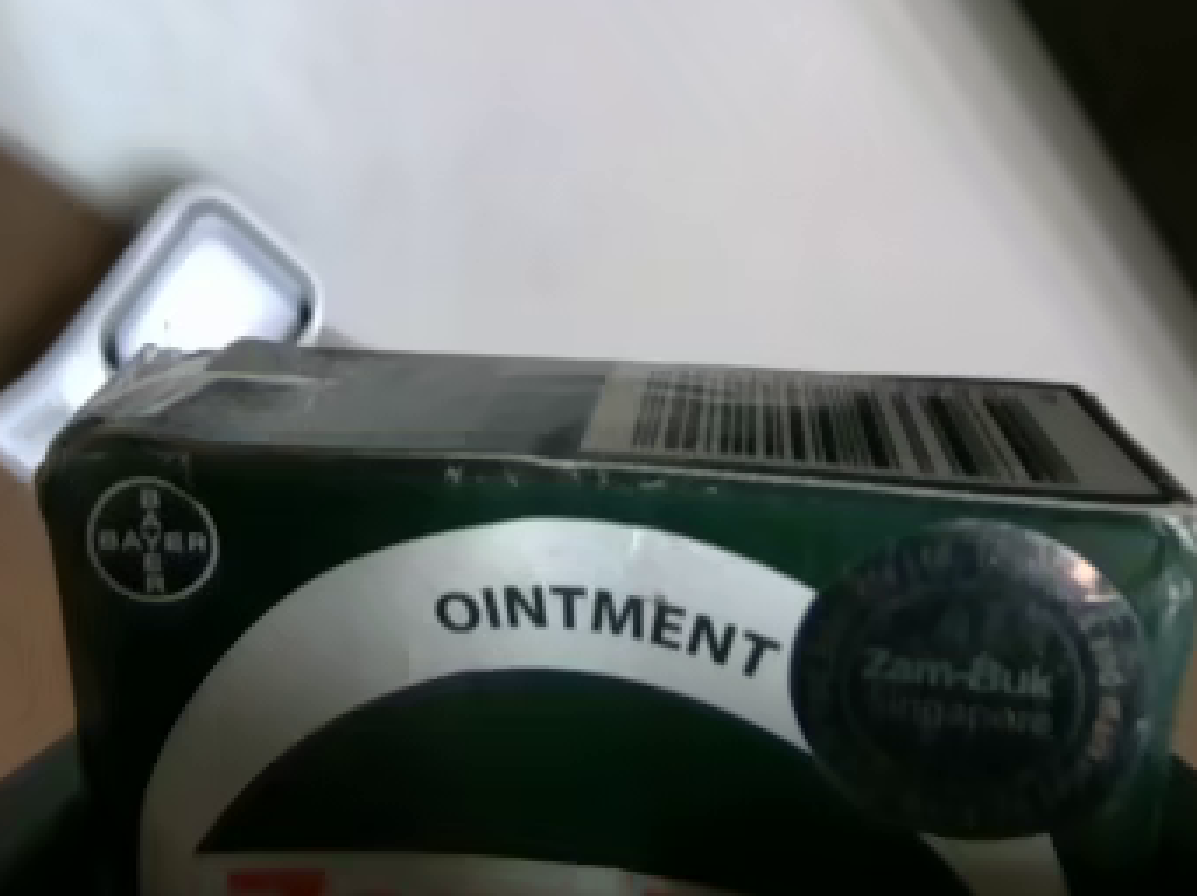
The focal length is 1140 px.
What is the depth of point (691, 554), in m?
0.06
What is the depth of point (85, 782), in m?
0.07
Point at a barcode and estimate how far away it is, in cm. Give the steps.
Pixel: (901, 428)
Edge pixels: (595, 406), (1119, 442)
Size in pixels = sqrt((1119 - 595)^2 + (442 - 406)^2) = 525 px
Real size ≈ 3.3 cm
Depth = focal length * real size / size in pixels = 1140 * 3.3 / 525 = 7.2 cm
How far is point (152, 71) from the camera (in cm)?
47.4
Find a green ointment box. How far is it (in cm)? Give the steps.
Pixel: (603, 659)
Edge pixels: (70, 646), (1186, 655)
Size in pixels = sqrt((1186 - 70)^2 + (655 - 646)^2) = 1116 px
Real size ≈ 6.6 cm
Depth = focal length * real size / size in pixels = 1140 * 6.6 / 1116 = 6.7 cm
